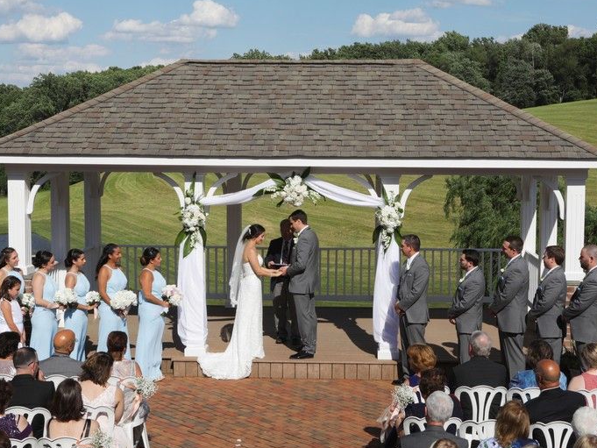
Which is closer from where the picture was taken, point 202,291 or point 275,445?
point 275,445

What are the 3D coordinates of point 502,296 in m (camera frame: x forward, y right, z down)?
(10.15, 2.41, 0.86)

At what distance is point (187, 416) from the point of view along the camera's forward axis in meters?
9.56

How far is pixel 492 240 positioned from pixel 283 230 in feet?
29.3

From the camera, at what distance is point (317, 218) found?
46273 mm

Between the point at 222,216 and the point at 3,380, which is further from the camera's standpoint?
the point at 222,216

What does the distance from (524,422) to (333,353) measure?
6.16 m

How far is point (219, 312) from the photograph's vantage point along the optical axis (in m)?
15.3

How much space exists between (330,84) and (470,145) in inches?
117

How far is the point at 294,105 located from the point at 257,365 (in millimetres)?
4020

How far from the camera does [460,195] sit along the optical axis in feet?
79.4

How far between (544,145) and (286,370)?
458 centimetres

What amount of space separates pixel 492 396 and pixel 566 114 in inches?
2549

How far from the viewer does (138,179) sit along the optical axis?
5609 centimetres

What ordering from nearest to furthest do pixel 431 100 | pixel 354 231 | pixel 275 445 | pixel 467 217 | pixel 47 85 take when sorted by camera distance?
1. pixel 275 445
2. pixel 431 100
3. pixel 467 217
4. pixel 354 231
5. pixel 47 85

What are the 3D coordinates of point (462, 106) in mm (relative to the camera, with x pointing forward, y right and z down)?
(12770, 2432, -1743)

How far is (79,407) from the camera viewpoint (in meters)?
6.23

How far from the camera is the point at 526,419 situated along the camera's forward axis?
18.9 ft

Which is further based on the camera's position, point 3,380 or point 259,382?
point 259,382

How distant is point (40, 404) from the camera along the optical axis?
6838 mm

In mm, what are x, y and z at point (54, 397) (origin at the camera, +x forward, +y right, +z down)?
(6255, -1758, 1252)

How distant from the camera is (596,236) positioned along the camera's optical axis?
798 inches

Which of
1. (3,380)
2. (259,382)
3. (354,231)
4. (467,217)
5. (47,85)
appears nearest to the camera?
(3,380)
